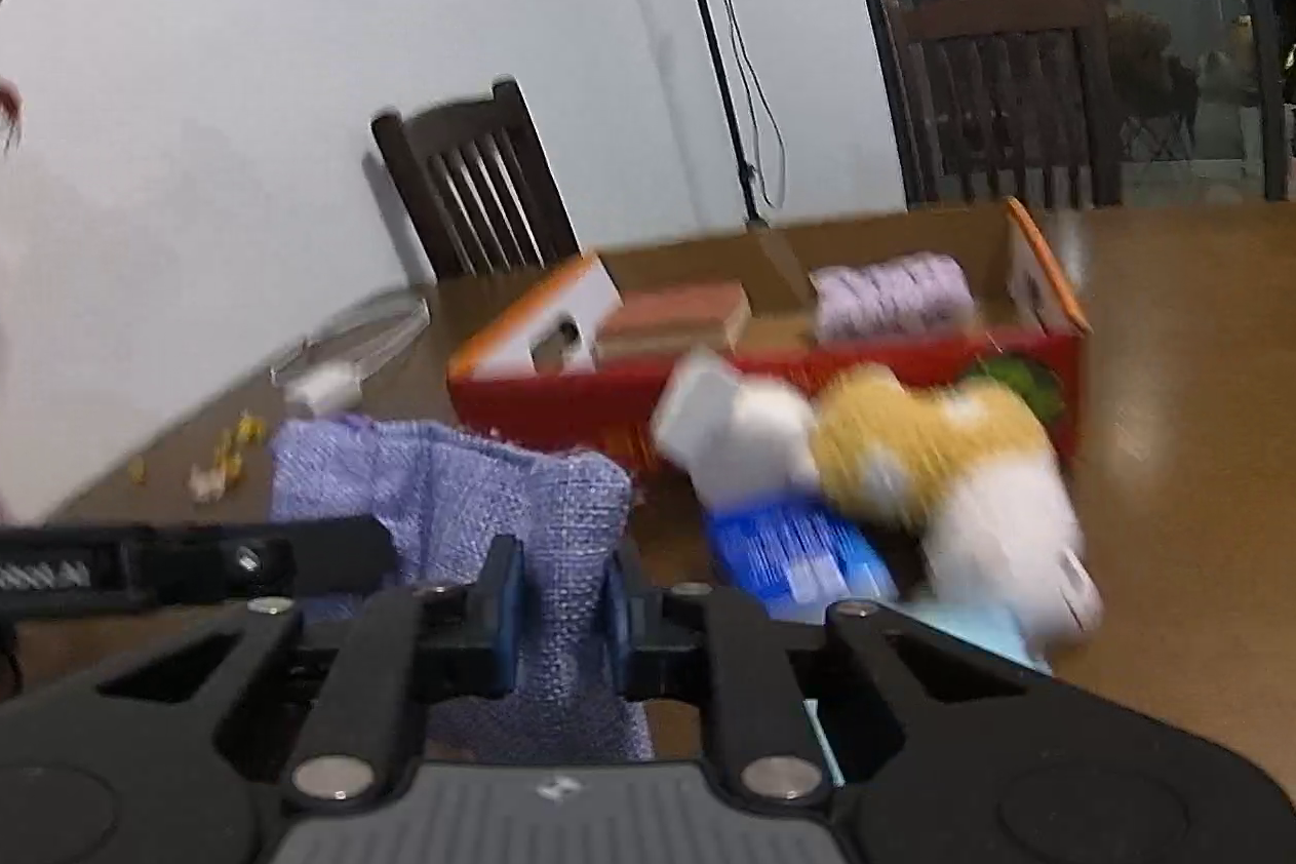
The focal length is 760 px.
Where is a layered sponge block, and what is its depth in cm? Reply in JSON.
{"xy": [672, 310], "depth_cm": 53.4}
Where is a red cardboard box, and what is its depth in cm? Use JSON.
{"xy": [764, 359], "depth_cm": 33.7}
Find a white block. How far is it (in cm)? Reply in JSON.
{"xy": [692, 403], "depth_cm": 32.0}
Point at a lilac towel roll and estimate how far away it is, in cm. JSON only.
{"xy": [892, 290], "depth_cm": 44.6}
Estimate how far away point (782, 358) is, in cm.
33.5
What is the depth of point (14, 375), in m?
0.584
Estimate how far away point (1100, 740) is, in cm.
5.2
